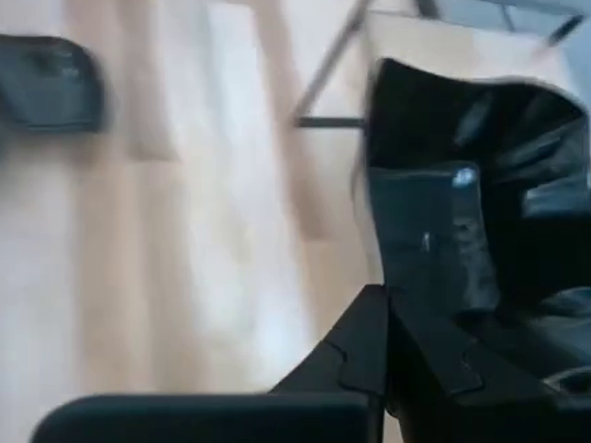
Operator: From where this photo was taken, how far away is the spot at pixel (x=65, y=347)? Report lengths in centimetres. Number only.
Robot: 31.7
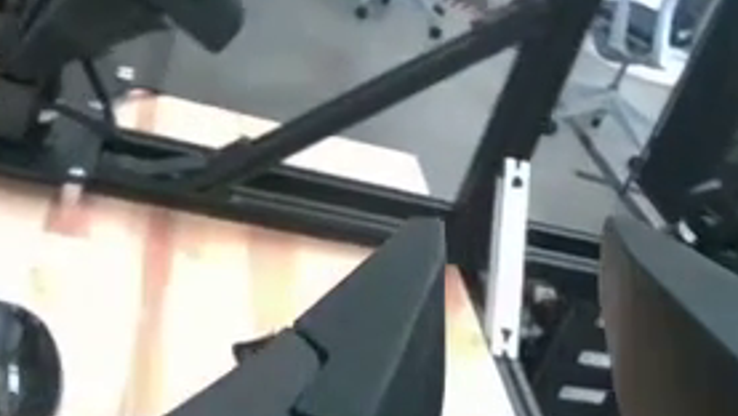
Operator: From where this photo was taken, how far away is the spot at pixel (x=366, y=1)? Report lengths in centimetres. Number only.
Robot: 406.5
